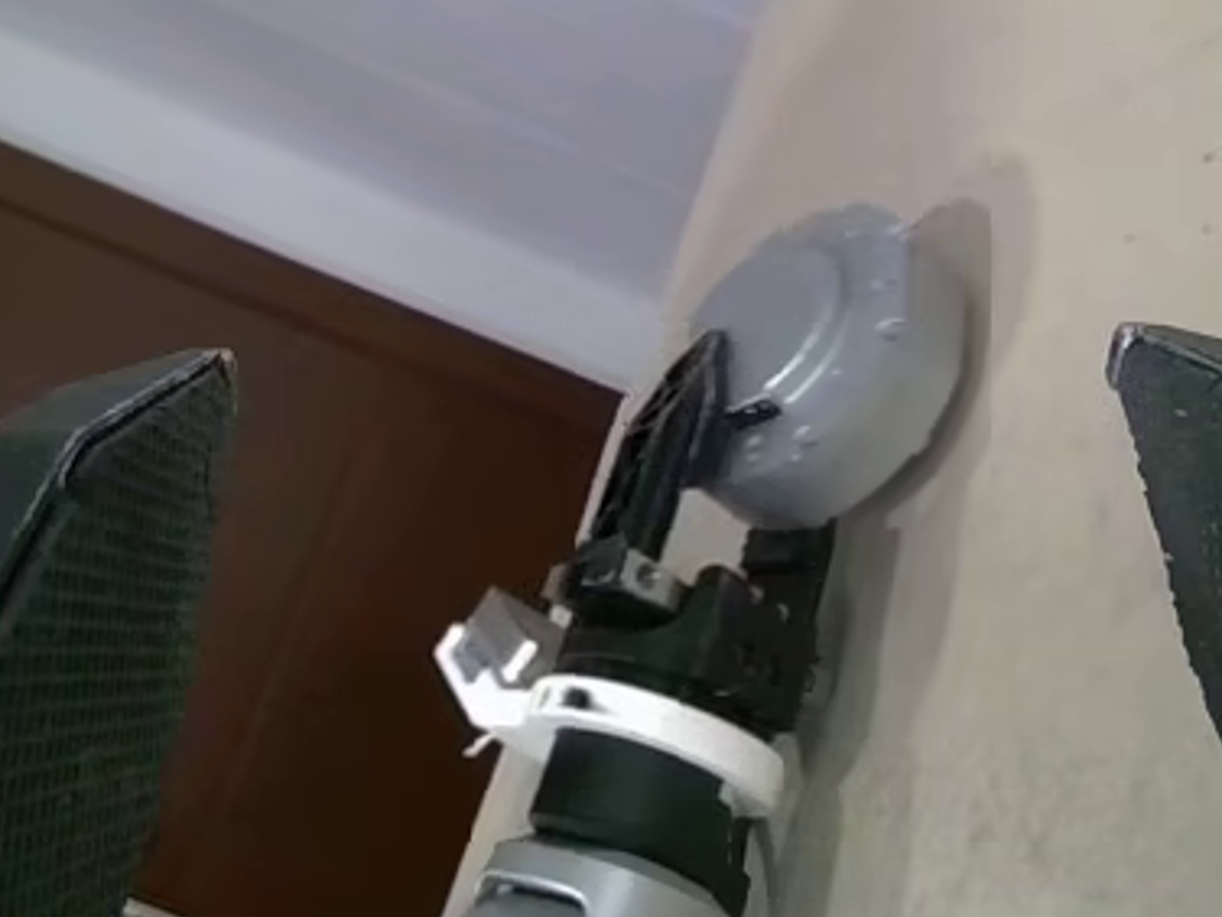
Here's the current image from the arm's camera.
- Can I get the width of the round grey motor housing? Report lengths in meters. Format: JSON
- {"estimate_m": 0.058}
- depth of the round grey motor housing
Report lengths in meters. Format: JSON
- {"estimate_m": 0.330}
